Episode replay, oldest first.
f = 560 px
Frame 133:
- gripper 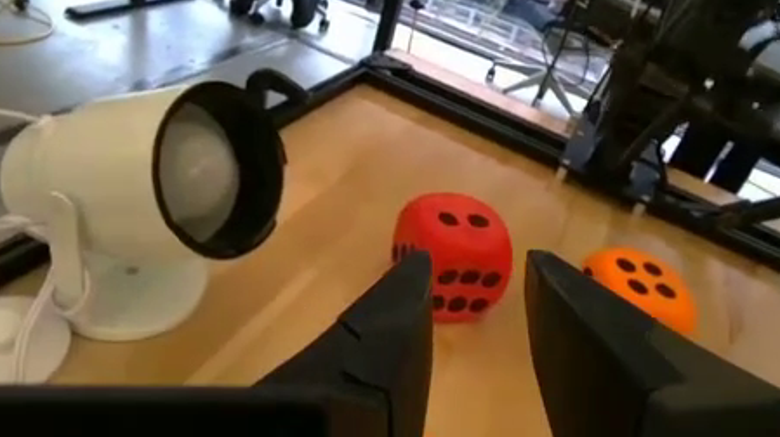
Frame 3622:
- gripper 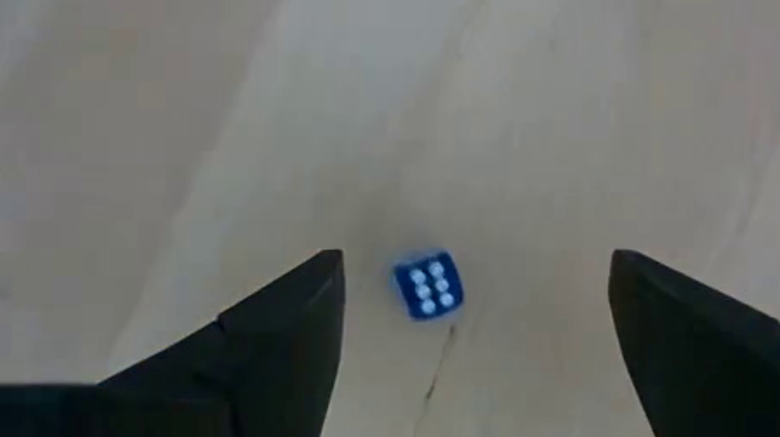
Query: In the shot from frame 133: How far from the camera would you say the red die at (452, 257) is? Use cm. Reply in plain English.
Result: It's roughly 46.4 cm from the lens.
